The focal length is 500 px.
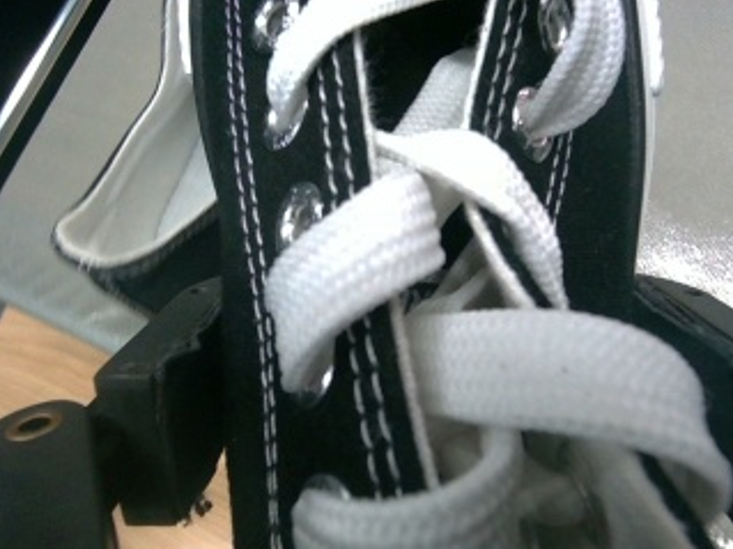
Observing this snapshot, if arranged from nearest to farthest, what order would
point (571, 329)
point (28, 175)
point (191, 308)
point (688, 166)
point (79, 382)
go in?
1. point (571, 329)
2. point (191, 308)
3. point (28, 175)
4. point (688, 166)
5. point (79, 382)

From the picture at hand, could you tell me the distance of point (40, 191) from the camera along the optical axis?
25.7cm

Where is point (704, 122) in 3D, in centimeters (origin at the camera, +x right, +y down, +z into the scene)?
(24.5, -11.0, 34.5)

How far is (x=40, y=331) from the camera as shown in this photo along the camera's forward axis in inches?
18.97

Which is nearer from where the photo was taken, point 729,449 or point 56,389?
point 729,449

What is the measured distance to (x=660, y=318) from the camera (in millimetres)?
77

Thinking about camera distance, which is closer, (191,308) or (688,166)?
(191,308)

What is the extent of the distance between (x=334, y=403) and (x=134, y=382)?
1.07 inches

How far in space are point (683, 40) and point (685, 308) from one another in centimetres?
38.5

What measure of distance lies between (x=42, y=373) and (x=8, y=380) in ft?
0.13

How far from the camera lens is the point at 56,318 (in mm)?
227

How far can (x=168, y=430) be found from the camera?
0.224 ft

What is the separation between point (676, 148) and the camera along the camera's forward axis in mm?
348

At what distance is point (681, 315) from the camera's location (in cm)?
7.6

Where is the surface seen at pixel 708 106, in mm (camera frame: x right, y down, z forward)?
(249, -122, 346)

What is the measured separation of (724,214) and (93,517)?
0.40m

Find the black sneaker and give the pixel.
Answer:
(414, 343)

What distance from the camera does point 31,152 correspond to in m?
0.27
